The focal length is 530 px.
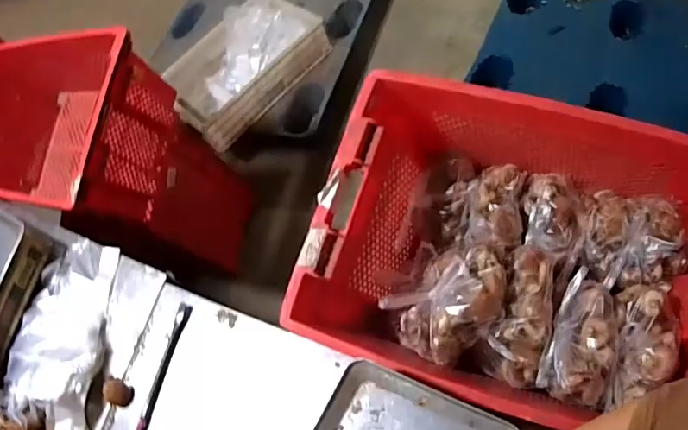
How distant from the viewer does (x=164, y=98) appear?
1.309 m

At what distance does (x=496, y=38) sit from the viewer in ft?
6.000

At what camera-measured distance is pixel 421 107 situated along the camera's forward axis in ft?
2.765

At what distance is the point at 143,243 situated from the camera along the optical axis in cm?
134.7

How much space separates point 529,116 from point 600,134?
0.116 m

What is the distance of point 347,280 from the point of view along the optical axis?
82.0 cm

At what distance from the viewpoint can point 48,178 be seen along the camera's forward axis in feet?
4.805

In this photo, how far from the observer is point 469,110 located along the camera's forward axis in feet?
2.641

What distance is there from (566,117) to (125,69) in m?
0.916

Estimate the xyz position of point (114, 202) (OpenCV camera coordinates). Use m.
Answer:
(-0.530, -0.024, 1.145)

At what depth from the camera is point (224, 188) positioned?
1.789 metres

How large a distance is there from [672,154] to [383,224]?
0.483 m

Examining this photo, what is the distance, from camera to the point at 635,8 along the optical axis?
1.726m

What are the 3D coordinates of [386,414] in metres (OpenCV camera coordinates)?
(0.050, 0.245, 0.618)

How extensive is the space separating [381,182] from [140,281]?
482mm

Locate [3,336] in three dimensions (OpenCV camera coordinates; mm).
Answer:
(-695, 253, 898)

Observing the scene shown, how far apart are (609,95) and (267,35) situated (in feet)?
4.210
